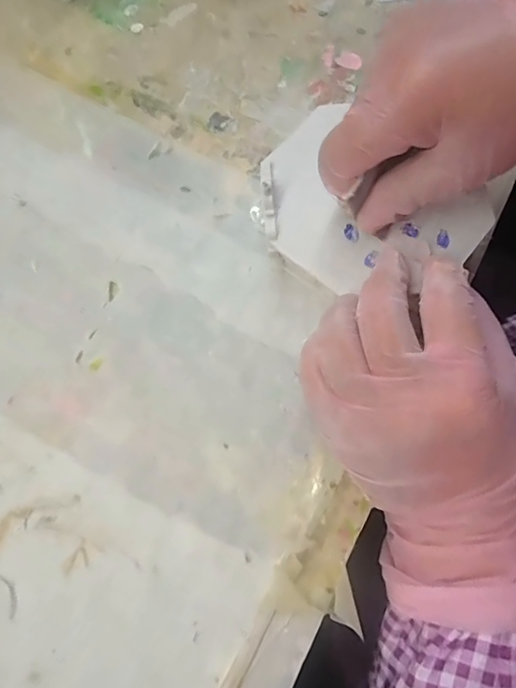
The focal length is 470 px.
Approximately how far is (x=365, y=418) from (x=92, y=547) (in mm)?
146

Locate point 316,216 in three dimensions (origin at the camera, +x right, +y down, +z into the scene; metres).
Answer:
(0.030, -0.066, 0.234)

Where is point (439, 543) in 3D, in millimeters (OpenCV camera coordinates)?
(78, 85, 204)

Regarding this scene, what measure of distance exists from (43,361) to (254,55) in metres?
0.242

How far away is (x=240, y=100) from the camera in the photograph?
0.300 m

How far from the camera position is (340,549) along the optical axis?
0.751 ft

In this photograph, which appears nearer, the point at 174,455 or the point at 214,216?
the point at 174,455

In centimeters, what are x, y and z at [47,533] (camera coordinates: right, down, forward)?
(-9.9, 8.8, 24.3)

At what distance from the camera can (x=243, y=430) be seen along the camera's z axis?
0.247 m

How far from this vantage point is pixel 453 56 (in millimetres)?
156

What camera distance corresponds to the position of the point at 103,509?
0.799ft

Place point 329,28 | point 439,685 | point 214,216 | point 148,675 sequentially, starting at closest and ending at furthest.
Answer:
point 439,685 → point 148,675 → point 214,216 → point 329,28

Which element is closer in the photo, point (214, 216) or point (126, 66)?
point (214, 216)

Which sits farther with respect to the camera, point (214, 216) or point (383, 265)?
point (214, 216)

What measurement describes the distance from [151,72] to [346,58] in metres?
0.135

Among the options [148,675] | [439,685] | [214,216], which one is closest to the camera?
[439,685]

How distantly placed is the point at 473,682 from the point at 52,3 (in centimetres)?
46.9

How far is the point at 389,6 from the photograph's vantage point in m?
0.313

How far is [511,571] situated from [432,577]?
0.032m

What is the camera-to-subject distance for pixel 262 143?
0.290 m

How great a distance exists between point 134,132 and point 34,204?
76 mm

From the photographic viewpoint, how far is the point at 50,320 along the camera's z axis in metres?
0.271

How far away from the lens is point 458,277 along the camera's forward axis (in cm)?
19.2
